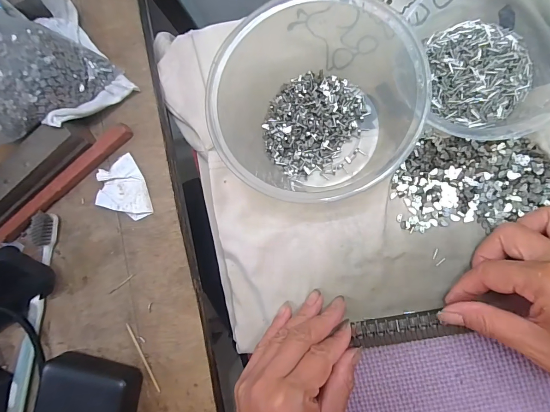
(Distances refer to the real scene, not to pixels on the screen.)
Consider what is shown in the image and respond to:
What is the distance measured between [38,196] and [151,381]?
7.09 inches

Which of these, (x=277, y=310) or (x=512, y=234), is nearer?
(x=512, y=234)

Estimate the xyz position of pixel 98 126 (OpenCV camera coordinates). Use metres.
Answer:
(-0.153, -0.069, 0.289)

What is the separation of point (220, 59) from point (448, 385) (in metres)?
0.298

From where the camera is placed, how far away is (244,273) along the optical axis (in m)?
0.283

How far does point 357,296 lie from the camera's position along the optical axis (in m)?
0.269

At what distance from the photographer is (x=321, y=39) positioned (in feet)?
0.955

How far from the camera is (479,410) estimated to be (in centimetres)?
24.9

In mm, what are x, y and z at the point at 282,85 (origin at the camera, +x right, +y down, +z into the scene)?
(7, -106, 288)

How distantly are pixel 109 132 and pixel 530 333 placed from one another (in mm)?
335

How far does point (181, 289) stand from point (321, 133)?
17.5 centimetres

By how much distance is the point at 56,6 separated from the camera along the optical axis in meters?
0.276

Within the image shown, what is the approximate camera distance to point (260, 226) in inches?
11.03

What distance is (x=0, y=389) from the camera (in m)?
0.273

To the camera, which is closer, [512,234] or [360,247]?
[512,234]

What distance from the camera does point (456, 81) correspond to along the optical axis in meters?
0.256

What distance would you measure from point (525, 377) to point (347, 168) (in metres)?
0.208

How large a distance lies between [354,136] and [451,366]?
20.0 cm

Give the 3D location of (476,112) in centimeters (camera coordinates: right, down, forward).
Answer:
(15.6, -7.2, 25.1)

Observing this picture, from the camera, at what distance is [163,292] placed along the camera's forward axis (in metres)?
0.271
